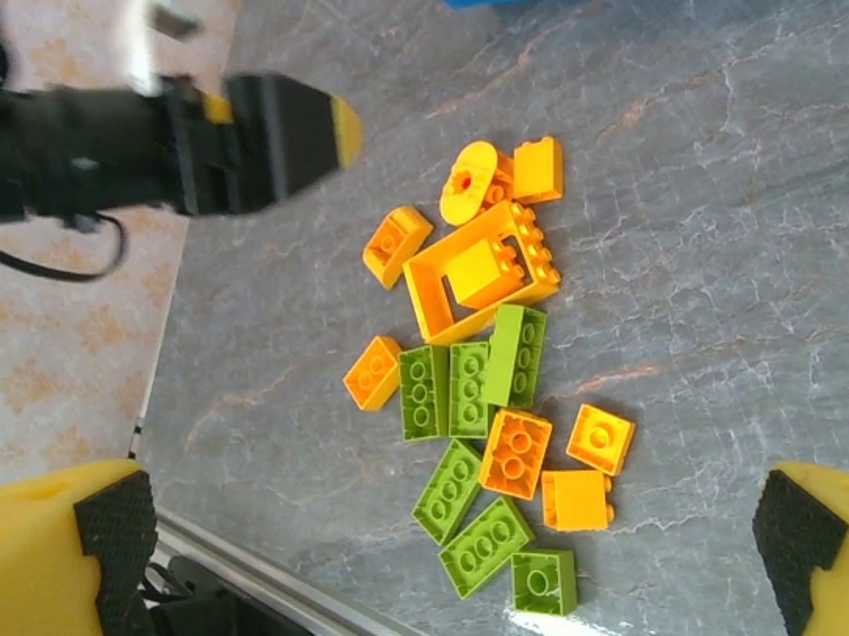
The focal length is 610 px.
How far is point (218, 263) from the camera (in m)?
0.67
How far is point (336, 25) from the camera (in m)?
0.64
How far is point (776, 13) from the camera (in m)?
0.36
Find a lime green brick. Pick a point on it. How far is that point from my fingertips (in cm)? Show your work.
Where the fingertips would meet: at (454, 488), depth ≈ 9.3 cm
Lime green brick: at (443, 505), depth ≈ 40.8 cm
Ahead = object depth - fingertip depth = 40.8 - 9.3 = 31.5 cm
Right of the fingertips ≈ -0.6 cm
Down from the fingertips ≈ 13.0 cm
Total distance = √(ahead² + right² + down²) = √(31.5² + (-0.6)² + 13.0²) = 34.1 cm
